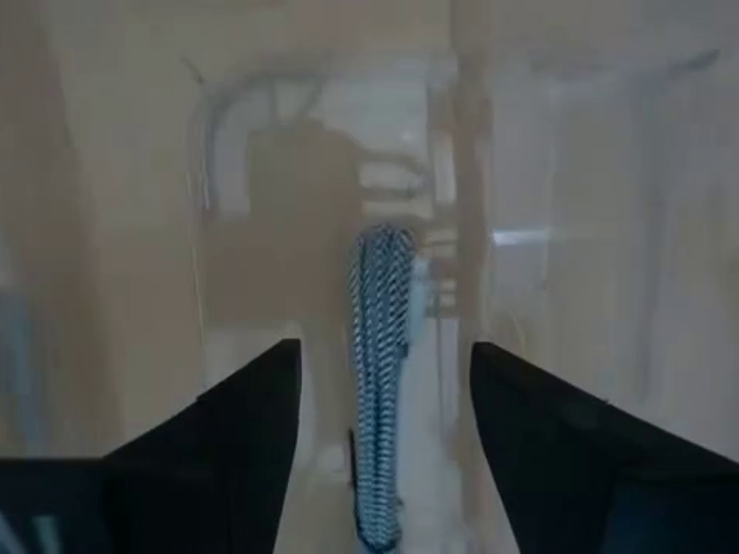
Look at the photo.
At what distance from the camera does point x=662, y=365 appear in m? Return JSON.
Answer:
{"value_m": 0.178}
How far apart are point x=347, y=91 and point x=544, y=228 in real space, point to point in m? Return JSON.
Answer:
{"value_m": 0.076}
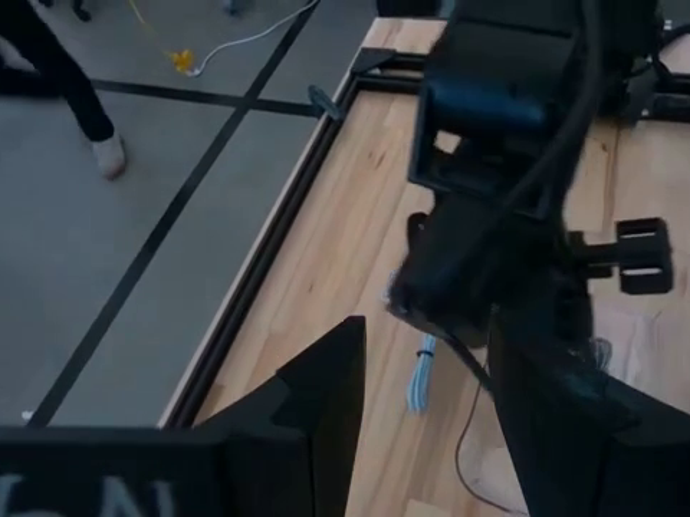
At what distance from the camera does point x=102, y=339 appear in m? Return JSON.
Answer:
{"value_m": 1.711}
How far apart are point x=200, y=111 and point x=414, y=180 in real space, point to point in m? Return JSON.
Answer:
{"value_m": 2.251}
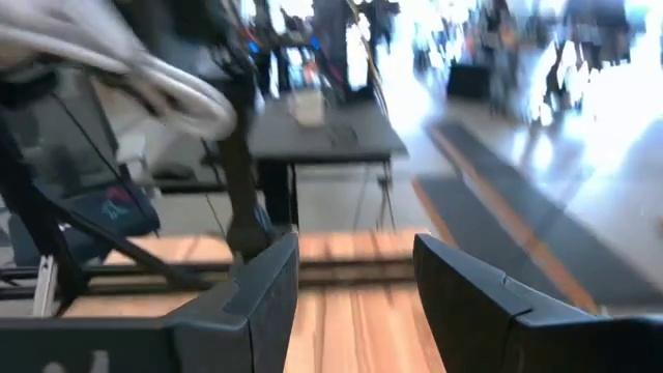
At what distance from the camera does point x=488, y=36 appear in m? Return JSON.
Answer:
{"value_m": 4.741}
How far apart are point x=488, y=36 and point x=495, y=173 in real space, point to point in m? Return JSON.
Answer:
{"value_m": 2.675}
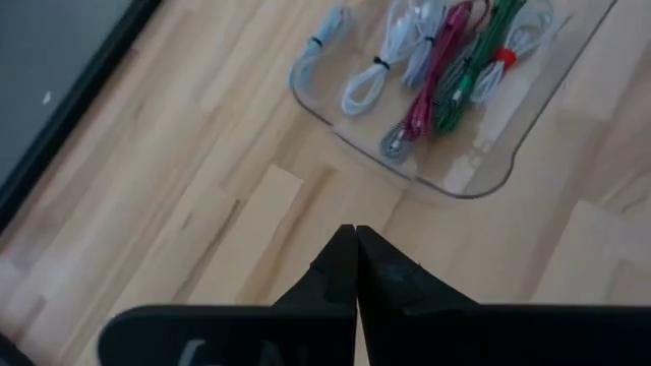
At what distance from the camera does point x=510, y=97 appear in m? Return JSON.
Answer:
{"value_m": 0.329}
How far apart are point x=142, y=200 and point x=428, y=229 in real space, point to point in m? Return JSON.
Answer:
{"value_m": 0.311}
